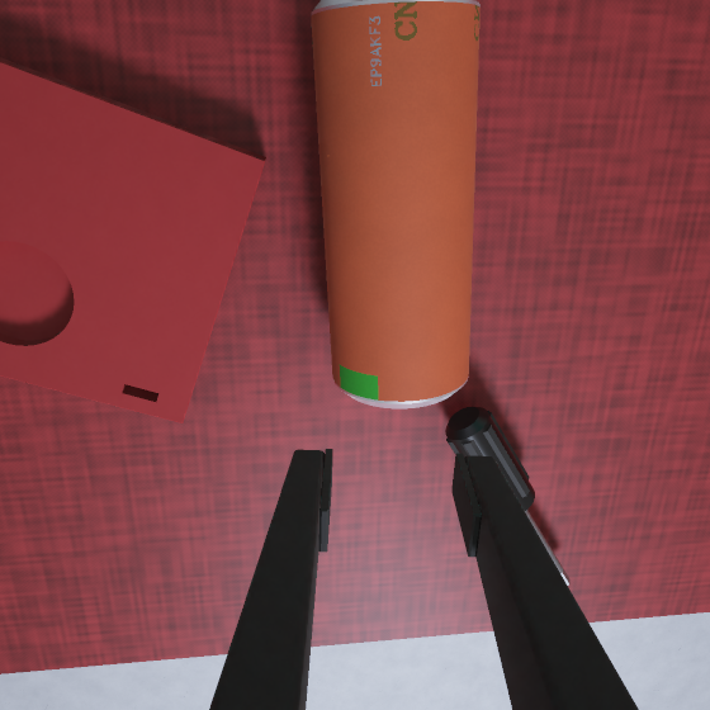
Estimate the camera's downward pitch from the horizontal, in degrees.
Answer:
67°
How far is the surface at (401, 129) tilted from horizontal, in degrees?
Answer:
7°
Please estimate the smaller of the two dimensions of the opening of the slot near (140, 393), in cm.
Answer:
0.4 cm
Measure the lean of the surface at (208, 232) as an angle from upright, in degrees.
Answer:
90°
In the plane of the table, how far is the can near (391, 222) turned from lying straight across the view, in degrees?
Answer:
88°
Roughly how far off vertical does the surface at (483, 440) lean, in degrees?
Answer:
83°
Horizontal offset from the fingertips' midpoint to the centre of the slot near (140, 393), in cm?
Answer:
8.8 cm
